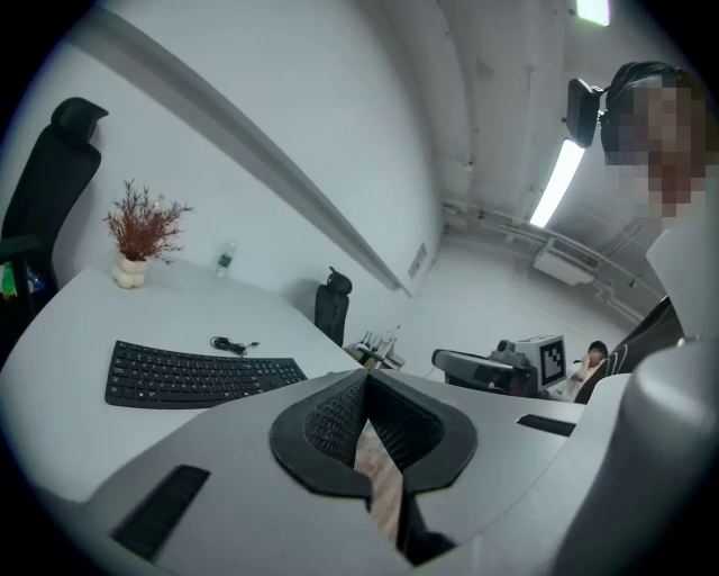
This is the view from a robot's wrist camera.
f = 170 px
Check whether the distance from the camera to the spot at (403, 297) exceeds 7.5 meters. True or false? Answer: False.
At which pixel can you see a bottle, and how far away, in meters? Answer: (225, 259), 0.76 meters
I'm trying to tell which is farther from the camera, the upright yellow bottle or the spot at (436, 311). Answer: Not in frame.
